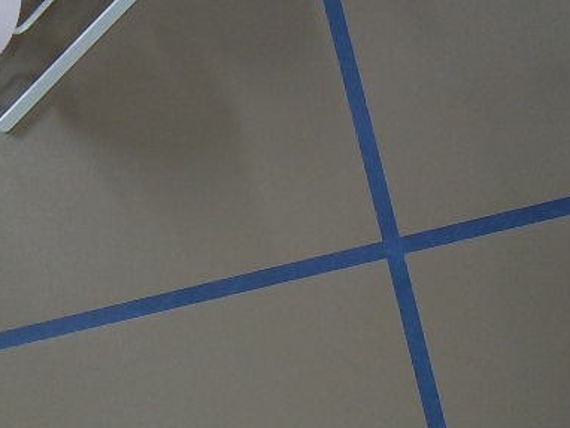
Relative to the camera, the surface at (182, 193) sits at a depth of 405 mm.
The distance between the lens and the surface at (475, 222) is 382 mm.
The surface at (424, 364) has a depth from the camera of 377 mm.
